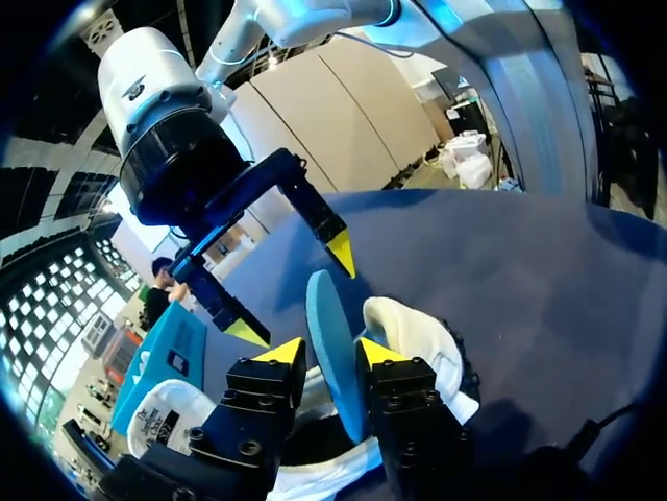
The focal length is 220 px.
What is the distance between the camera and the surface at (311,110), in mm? 1828mm
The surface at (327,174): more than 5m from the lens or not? No
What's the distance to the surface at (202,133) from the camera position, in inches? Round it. 4in
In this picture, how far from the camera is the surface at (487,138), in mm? 1711mm
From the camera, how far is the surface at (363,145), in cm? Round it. 215cm
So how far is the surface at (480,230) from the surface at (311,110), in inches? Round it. 85in
